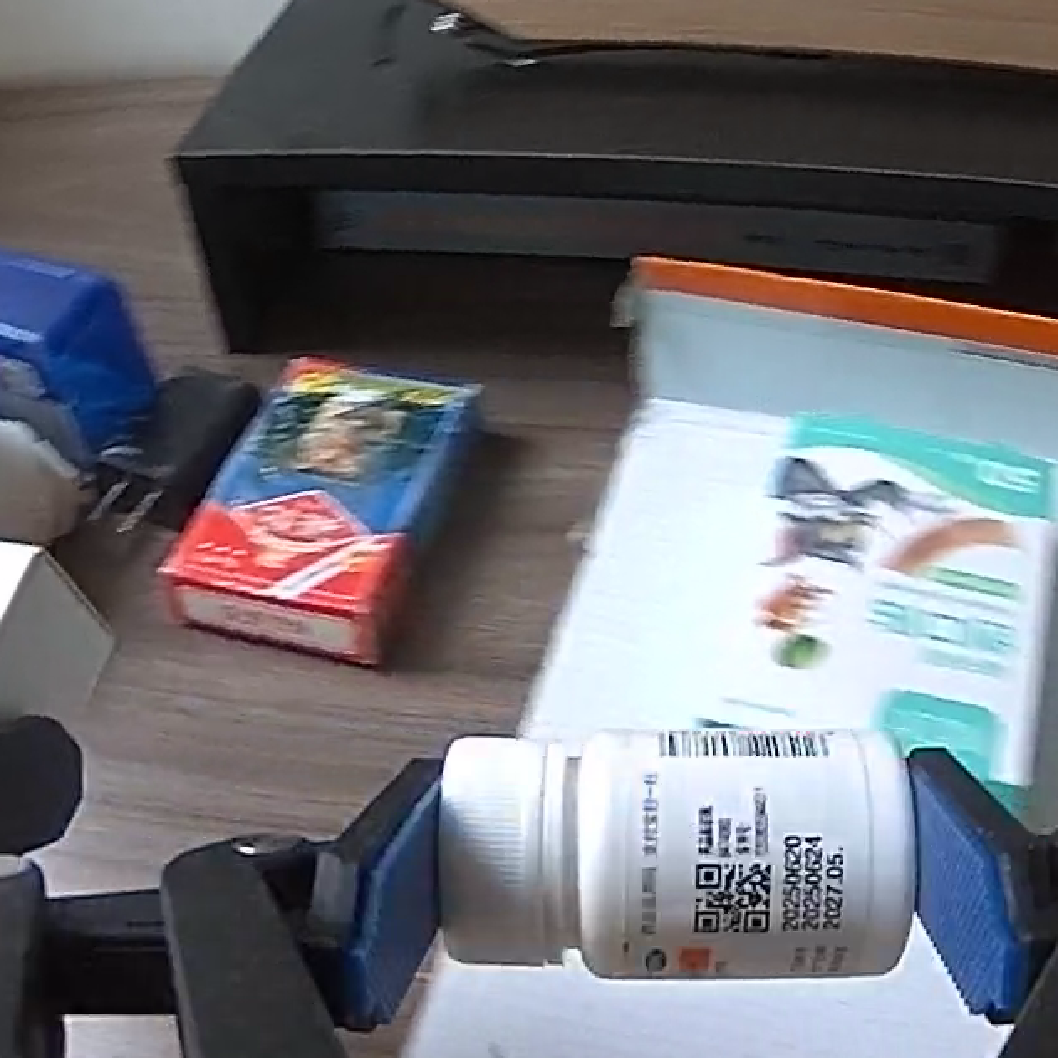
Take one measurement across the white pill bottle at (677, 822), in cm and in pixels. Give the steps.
Real span ≈ 2.7 cm
Edges: (677, 731), (677, 978)
Apparent span = 978 − 731 = 247 px
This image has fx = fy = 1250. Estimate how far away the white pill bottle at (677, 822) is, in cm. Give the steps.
Depth = focal length × real span ÷ apparent span = 1250 × 2.7 ÷ 247 = 13.7 cm
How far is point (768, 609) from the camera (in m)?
0.28
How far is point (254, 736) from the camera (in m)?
0.29
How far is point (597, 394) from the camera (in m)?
0.38
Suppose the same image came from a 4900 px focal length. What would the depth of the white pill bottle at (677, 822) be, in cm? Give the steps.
Depth = focal length × real span ÷ apparent span = 4900 × 2.7 ÷ 247 = 53.6 cm
